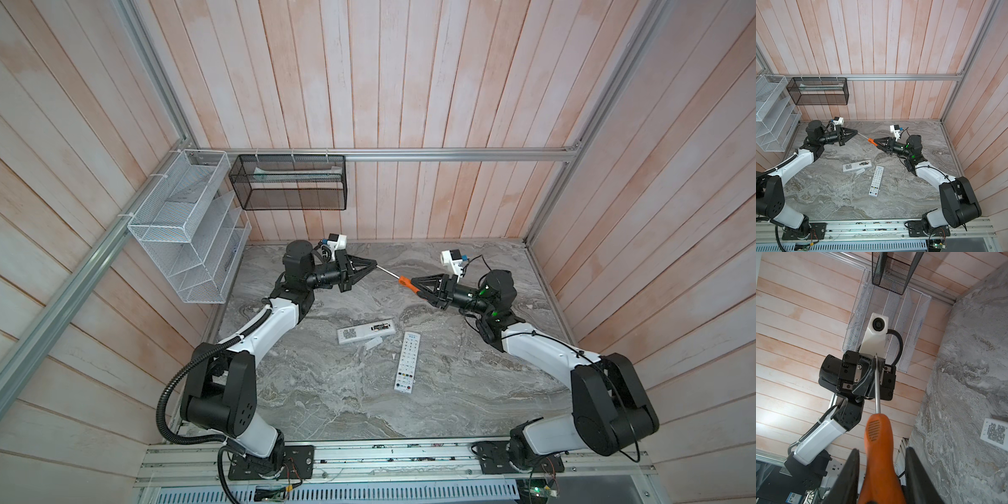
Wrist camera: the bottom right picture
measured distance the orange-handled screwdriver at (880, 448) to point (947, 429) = 44.6 cm
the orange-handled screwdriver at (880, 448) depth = 8.9 cm
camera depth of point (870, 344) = 25.8 cm
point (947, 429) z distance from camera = 46.3 cm
